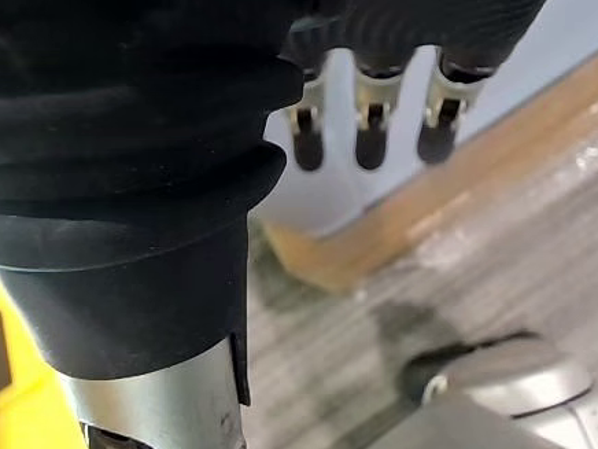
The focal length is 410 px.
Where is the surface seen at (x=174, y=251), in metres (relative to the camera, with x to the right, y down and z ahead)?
(-0.019, 0.004, 0.066)

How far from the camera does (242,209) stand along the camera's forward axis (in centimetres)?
6.9

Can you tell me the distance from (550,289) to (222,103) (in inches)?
23.24

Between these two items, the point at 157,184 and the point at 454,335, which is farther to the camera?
the point at 454,335

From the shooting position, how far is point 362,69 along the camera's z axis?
4.54 inches

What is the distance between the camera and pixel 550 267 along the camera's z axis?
1.762ft

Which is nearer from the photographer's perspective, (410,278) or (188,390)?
(188,390)

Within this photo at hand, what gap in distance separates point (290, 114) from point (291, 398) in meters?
0.535

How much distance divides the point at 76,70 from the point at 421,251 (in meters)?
0.584

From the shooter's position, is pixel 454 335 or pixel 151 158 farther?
pixel 454 335

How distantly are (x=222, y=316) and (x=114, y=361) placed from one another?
0.064 ft

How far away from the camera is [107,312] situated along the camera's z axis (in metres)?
0.068

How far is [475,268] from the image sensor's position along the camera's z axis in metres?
0.565

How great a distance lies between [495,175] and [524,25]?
54.7 centimetres

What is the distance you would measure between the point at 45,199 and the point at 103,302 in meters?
0.019

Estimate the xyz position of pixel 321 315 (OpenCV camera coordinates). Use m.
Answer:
(0.034, 0.134, 0.616)

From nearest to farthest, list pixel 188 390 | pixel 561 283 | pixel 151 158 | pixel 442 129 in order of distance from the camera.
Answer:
pixel 151 158
pixel 188 390
pixel 442 129
pixel 561 283

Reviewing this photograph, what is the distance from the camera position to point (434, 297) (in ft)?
1.880

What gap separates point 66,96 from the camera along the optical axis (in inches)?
1.95

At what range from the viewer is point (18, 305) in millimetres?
71

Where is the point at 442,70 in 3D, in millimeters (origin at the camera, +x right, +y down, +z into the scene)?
(43, -47, 123)

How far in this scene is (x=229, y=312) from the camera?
80mm

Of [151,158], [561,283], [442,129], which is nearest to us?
[151,158]
